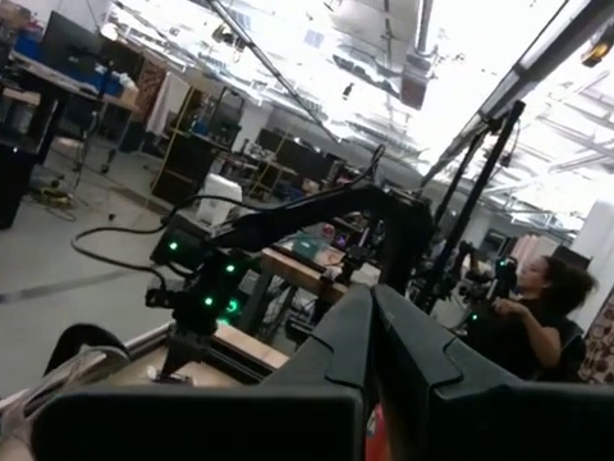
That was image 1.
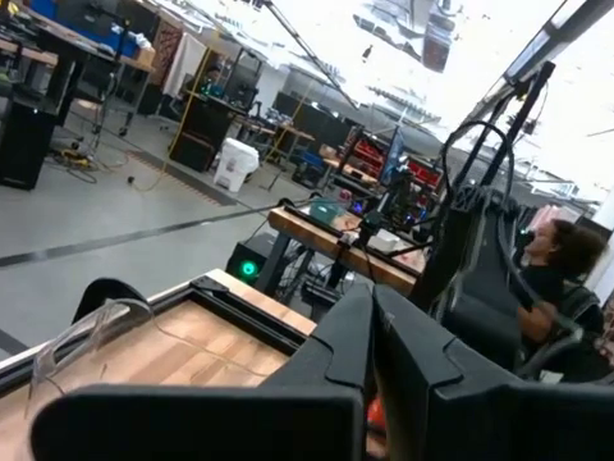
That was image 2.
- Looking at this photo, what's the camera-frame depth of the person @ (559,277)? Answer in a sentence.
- Seen from the camera, the person @ (559,277) lies at a depth of 5.9 feet.
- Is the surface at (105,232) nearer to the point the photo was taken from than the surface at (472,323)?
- No
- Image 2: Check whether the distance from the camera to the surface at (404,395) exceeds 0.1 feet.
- Yes
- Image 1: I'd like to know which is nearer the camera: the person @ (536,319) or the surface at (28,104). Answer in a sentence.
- Looking at the person @ (536,319) and the surface at (28,104), the camera sits closer to the person @ (536,319).
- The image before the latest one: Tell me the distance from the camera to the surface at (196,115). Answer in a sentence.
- Relative to the camera, the surface at (196,115) sits at a depth of 17.8 feet.
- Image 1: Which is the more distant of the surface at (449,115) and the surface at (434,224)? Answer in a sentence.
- Depth comparison of the surface at (449,115) and the surface at (434,224): the farther is the surface at (449,115).
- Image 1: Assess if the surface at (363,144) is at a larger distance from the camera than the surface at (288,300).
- Yes
